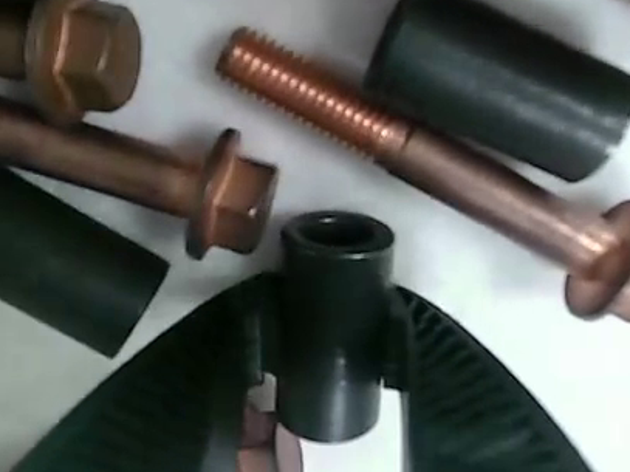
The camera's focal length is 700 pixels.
what depth is the surface at (11,426) at
I need it in m. Round it. Just the number. 0.13
Say the depth of the surface at (13,50). I need it in m. Round it. Just the number. 0.09
From this vantage point, how far off is the surface at (570,62) in m? Round it. Just the number. 0.08
How far off is the surface at (84,59) from whoever took this picture in m? Round it. Just the number. 0.09
